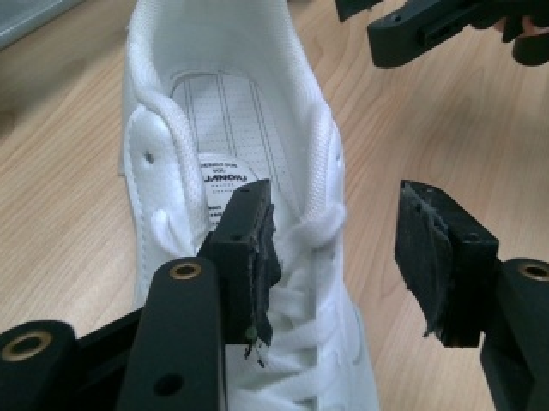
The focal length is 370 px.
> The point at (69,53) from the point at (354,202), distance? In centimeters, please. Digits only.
19.2
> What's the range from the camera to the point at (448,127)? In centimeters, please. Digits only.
28.3
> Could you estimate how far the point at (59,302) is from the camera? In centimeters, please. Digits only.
17.1
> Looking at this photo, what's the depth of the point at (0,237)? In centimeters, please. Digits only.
17.7
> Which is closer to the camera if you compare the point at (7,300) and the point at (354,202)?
point at (7,300)
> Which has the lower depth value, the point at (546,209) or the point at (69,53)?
point at (69,53)
